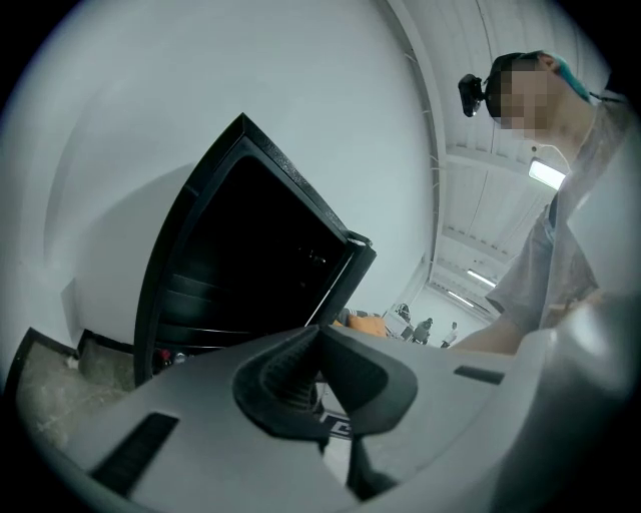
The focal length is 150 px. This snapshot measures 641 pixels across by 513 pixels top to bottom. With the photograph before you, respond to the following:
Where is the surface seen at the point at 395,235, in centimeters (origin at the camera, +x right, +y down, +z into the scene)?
(78.6, -20.4, 149.6)

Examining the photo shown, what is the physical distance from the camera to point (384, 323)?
2198 millimetres

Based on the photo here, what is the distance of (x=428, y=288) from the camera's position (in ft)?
17.413

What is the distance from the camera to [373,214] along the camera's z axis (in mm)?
1072

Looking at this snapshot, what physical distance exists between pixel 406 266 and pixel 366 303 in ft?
3.572

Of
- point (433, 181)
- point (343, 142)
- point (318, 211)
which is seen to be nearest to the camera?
point (318, 211)

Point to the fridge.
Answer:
[250,261]

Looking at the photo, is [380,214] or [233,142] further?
[380,214]

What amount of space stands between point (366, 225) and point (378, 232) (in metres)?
0.231

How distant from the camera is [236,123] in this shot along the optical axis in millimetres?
128

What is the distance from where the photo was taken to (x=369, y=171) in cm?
85.5

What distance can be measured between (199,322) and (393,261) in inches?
74.43

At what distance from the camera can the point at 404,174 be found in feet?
3.808

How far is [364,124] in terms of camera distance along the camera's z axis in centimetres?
67.5

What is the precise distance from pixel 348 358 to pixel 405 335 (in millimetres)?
3741

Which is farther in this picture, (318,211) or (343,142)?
(343,142)

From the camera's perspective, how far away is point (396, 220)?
1.376 m

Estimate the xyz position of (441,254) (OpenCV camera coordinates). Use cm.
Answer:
(333.4, -0.7, 354.3)
